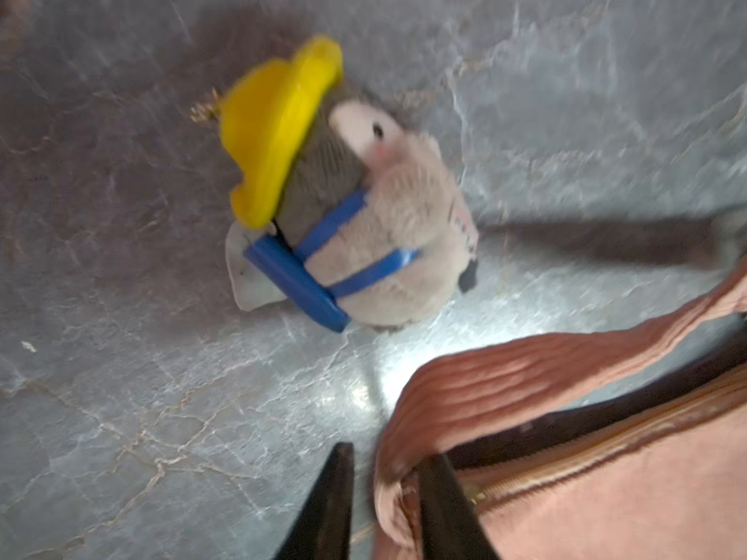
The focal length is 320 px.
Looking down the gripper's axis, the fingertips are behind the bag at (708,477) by 50 mm.
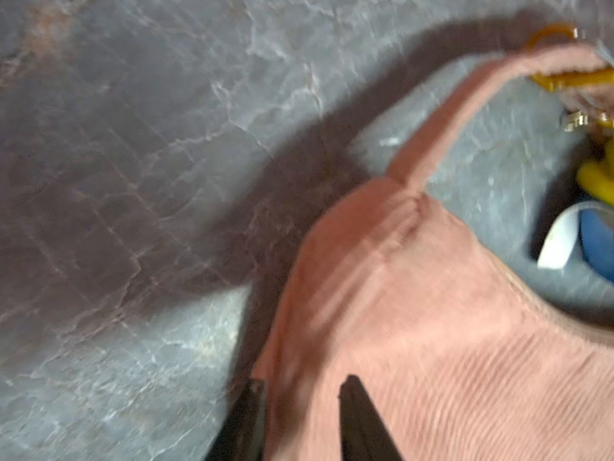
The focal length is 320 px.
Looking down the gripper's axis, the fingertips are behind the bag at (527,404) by 26 mm.
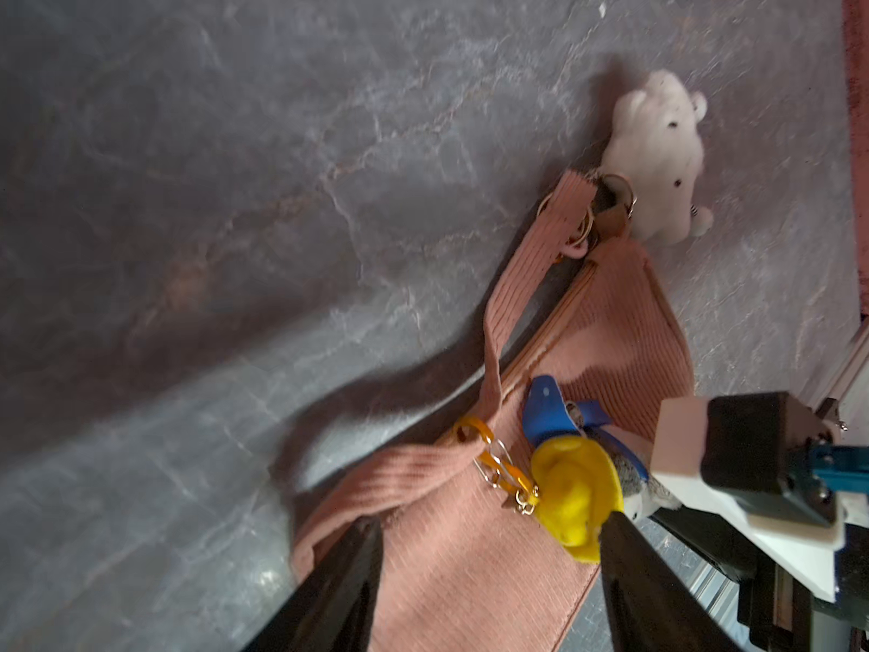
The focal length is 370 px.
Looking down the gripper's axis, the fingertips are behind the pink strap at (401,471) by 46 mm.
